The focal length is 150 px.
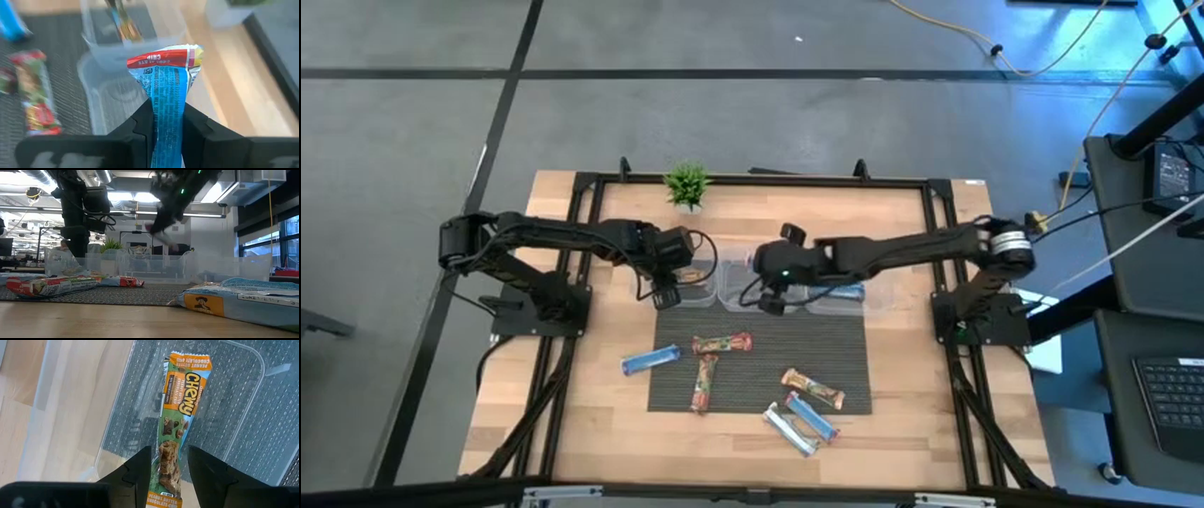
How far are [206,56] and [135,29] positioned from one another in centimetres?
15.4

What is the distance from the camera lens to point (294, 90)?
0.300 metres

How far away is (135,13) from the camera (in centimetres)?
31.3

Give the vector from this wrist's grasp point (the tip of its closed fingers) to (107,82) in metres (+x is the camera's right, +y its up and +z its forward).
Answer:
(-0.078, 0.022, 0.140)

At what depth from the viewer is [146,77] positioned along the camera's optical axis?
86 millimetres

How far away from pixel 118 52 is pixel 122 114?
0.364 feet

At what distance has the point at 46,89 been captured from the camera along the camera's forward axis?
21.5 cm

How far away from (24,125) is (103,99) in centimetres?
10.8

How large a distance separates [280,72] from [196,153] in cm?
35.3

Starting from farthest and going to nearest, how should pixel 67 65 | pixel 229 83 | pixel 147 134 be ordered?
pixel 229 83 > pixel 67 65 > pixel 147 134

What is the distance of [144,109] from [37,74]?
0.672ft

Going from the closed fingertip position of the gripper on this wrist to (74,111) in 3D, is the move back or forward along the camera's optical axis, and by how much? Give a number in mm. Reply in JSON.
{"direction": "forward", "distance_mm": 115}

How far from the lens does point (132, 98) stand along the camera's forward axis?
247mm

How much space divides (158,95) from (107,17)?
270 millimetres

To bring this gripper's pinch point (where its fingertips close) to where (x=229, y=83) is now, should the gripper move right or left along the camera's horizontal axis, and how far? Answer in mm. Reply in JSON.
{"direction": "right", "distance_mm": 148}

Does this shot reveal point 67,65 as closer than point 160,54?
No

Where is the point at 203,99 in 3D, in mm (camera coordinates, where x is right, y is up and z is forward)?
(98, -27, 273)

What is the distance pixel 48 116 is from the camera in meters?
0.200

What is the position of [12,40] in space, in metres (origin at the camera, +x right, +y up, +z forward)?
(-0.222, 0.072, 0.246)

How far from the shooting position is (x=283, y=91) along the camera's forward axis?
310 millimetres

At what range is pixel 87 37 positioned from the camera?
0.893 feet

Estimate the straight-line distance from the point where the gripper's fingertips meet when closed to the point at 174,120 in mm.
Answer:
28

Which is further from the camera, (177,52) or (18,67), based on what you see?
(18,67)

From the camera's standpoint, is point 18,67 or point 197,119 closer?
point 197,119

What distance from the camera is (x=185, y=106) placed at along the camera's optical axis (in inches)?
3.68

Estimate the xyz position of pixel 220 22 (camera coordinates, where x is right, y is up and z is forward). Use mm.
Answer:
(149, 128, 313)

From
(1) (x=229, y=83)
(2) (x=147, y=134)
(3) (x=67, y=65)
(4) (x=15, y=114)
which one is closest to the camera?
(2) (x=147, y=134)
